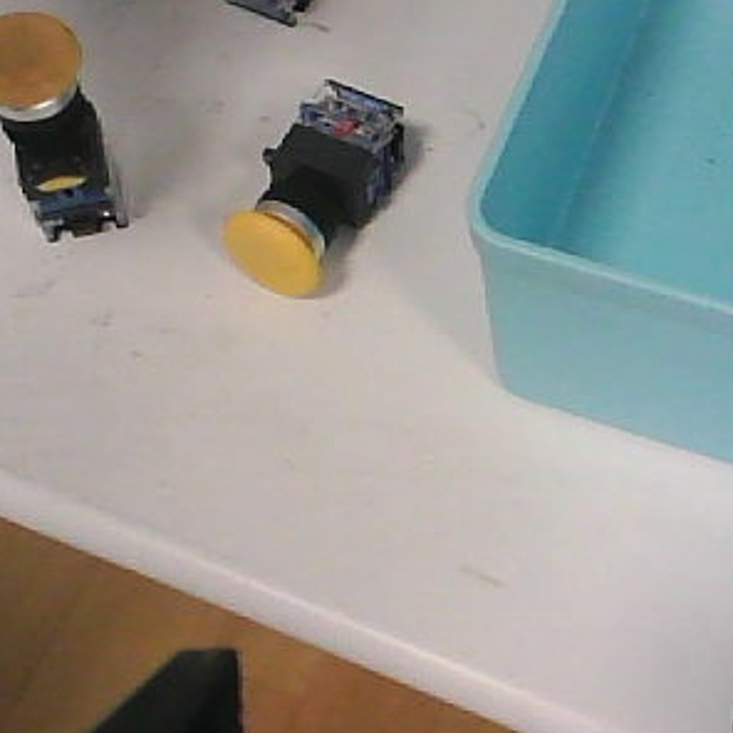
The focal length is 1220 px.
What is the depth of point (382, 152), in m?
0.44
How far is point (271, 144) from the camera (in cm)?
47.3
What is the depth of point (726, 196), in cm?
46.4
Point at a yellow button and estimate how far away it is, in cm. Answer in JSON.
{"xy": [263, 243], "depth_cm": 42.4}
